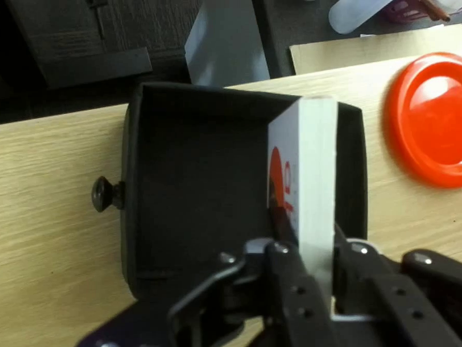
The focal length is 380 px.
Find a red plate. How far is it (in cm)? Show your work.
Location: (444, 118)
Edge pixels: (441, 53), (441, 187)
Span in pixels = 187 - 53 = 134 px
Real span ≈ 13.3 cm
Depth = focal length * real span / span in pixels = 380 * 13.3 / 134 = 37.7 cm
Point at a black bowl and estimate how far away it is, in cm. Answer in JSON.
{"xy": [201, 181], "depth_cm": 29.8}
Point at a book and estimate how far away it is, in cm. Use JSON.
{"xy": [317, 170], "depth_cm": 13.4}
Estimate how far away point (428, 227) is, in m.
0.37
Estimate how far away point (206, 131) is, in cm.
30.3
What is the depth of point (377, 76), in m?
0.36
